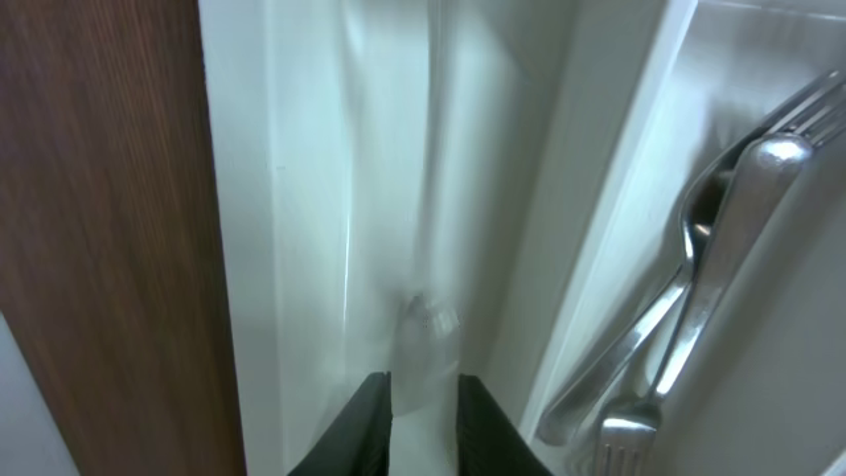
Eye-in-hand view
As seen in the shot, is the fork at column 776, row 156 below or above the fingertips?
Above.

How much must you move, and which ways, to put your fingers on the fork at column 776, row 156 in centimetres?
11.9 centimetres to the right, 3.7 centimetres up and 6.9 centimetres forward.

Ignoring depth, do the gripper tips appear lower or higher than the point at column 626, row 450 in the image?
Higher.

